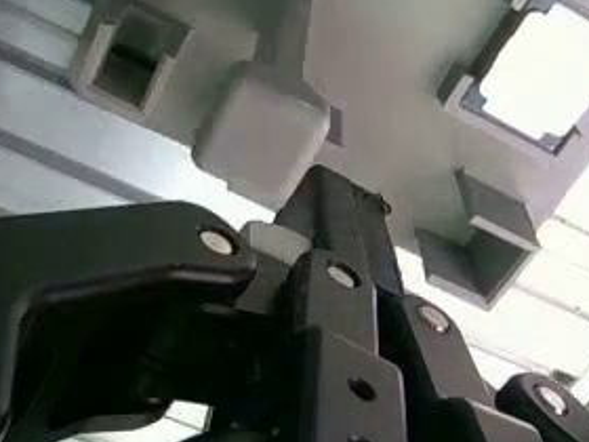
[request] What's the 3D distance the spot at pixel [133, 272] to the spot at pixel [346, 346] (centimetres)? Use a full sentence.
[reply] The real-world distance between the spot at pixel [133, 272] and the spot at pixel [346, 346] is approximately 3 cm.
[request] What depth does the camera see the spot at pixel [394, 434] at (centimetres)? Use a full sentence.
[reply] The range from the camera to the spot at pixel [394, 434] is 9 cm.
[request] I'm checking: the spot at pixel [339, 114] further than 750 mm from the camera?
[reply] nope
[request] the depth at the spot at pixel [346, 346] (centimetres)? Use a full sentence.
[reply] The estimated depth of the spot at pixel [346, 346] from the camera is 10 cm.
